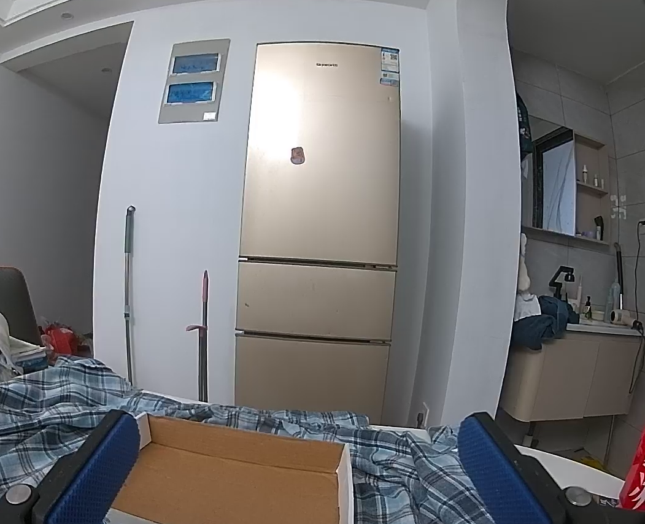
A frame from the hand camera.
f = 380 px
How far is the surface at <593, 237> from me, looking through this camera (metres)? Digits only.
1.71
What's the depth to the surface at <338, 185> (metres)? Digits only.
1.23
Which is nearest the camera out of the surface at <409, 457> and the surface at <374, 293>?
surface at <409, 457>
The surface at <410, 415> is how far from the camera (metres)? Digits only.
1.71
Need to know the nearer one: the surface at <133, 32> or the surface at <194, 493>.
surface at <194, 493>
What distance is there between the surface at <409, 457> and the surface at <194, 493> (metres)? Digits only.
0.24
